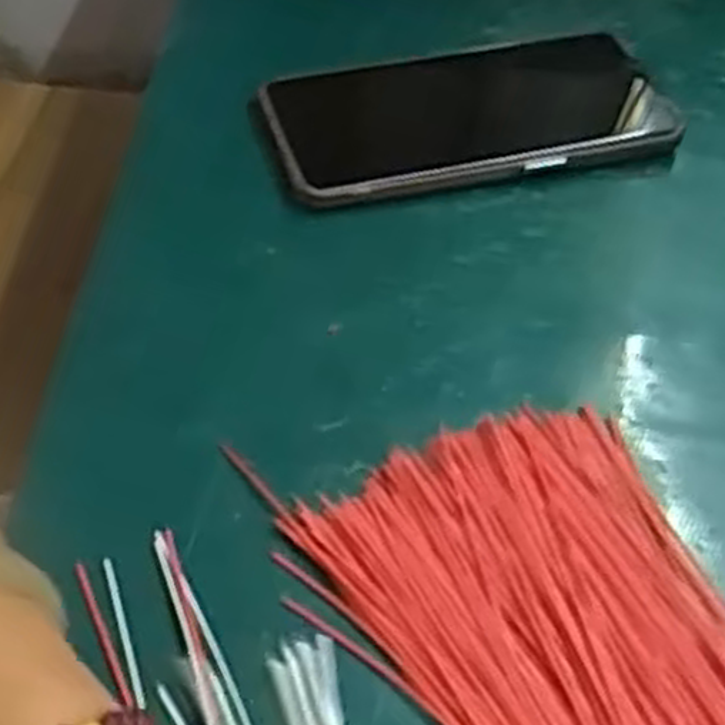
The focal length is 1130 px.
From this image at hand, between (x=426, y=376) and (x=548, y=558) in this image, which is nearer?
(x=548, y=558)

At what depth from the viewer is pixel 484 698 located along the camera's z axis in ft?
1.01

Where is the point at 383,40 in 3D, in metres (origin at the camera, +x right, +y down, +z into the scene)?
(0.008, -0.140, 0.492)

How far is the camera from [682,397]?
0.39 metres

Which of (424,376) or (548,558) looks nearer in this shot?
(548,558)

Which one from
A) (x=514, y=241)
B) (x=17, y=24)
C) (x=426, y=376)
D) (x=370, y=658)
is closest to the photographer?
(x=370, y=658)

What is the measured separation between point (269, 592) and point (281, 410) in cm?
6.6

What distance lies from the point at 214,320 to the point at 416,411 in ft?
0.25

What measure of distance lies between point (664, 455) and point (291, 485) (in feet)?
0.40

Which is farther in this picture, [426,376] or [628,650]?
[426,376]

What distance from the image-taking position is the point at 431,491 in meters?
0.35

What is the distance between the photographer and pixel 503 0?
0.53m

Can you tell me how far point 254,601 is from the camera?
0.33m

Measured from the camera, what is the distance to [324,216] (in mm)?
434

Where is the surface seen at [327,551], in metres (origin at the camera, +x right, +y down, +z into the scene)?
(-0.011, 0.056, 0.332)

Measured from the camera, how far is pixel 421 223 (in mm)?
435

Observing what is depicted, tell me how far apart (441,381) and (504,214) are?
8.7 centimetres

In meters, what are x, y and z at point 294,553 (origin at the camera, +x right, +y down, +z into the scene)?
(-0.020, 0.057, 0.335)

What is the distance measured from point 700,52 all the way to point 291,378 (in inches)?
10.11

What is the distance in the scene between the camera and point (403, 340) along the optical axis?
39.7cm

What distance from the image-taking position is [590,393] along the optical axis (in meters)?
0.39

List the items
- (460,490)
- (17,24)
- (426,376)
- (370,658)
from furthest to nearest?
(17,24) → (426,376) → (460,490) → (370,658)

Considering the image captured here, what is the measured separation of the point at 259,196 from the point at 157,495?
142 mm
